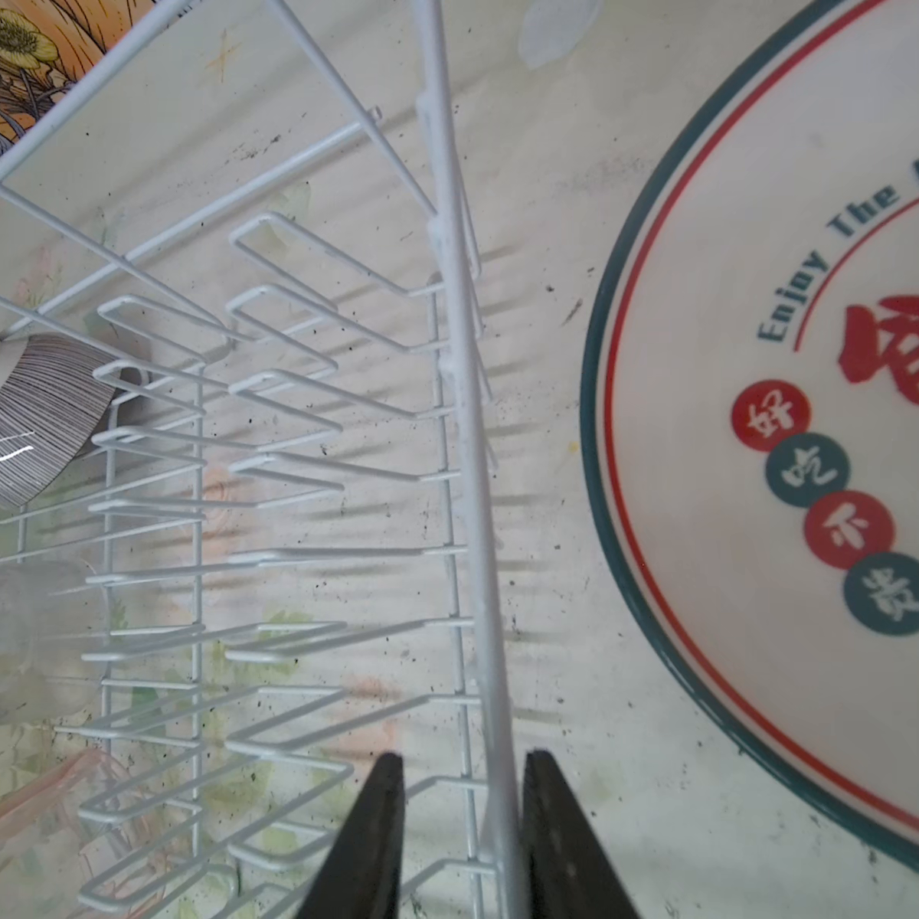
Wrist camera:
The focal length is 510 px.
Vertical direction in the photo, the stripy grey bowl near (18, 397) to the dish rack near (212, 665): down.
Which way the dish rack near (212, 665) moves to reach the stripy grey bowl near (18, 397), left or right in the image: left.
